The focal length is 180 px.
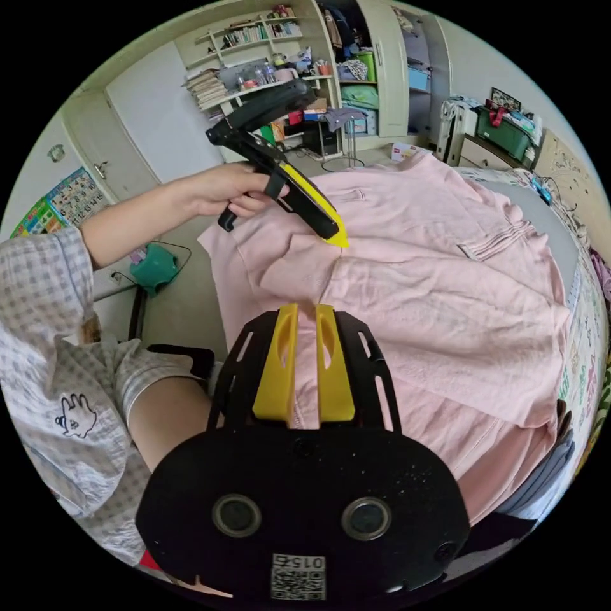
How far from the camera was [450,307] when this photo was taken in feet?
1.332

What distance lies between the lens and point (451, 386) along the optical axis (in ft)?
1.092

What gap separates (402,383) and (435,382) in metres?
0.092

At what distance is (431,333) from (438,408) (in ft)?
0.643

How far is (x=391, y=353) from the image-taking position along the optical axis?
0.393 meters

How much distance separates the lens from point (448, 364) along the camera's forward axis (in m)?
0.355

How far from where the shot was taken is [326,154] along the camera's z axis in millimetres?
2208

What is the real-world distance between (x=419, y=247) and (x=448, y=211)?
0.323 metres

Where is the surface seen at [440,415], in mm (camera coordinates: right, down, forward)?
(338, 259, 314)

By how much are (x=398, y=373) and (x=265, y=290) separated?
1.315ft

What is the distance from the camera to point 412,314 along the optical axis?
0.425m

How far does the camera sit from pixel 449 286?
1.404 feet

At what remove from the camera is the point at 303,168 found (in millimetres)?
2282

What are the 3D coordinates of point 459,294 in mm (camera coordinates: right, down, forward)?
(467, -47, 411)

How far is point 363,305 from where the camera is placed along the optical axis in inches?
17.33

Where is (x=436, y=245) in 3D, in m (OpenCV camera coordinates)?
(0.453, -0.221, 0.487)
